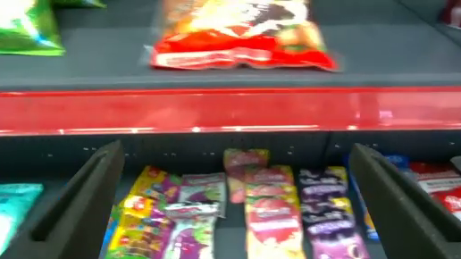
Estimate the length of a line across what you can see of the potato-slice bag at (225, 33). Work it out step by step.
Actual size ≈ 15.4 cm
Edge pixels: (162, 33), (322, 35)
Size in pixels = √((322 - 162)² + (35 - 33)²) = 160 px
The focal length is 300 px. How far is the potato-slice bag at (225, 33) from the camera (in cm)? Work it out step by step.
Depth = focal length × actual size / size in pixels = 300 × 15.4 / 160 = 28.9 cm
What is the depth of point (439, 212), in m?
0.085
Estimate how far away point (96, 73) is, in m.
0.285
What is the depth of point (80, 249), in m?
0.087
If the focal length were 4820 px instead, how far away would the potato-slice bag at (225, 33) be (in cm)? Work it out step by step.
Depth = focal length × actual size / size in pixels = 4820 × 15.4 / 160 = 463.9 cm
